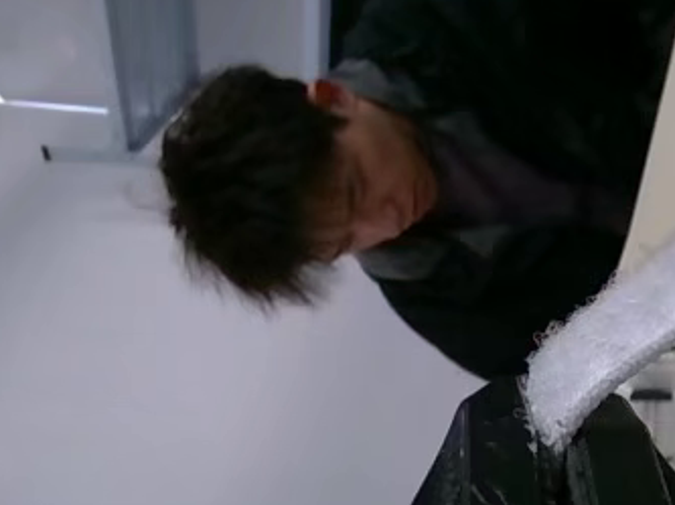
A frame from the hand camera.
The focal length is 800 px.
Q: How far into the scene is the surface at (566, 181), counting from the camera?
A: 35.1 inches.
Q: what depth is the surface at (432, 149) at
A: 35.5 inches.
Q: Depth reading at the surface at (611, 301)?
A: 2.9 inches.
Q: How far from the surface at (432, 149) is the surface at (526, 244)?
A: 5.9 inches.
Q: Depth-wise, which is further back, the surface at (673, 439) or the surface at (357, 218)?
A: The surface at (357, 218).
